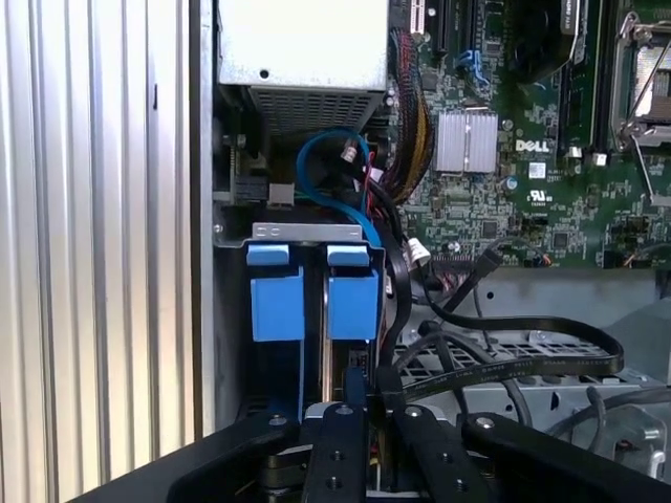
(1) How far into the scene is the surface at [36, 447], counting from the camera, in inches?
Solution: ~12.4 in.
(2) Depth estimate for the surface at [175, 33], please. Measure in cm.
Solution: ~30.3 cm.
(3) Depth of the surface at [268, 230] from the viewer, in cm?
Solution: ~16.4 cm.
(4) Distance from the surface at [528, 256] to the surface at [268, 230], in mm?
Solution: ~232 mm.
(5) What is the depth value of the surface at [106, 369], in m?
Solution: ~0.316 m.
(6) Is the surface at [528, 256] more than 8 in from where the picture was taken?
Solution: Yes.
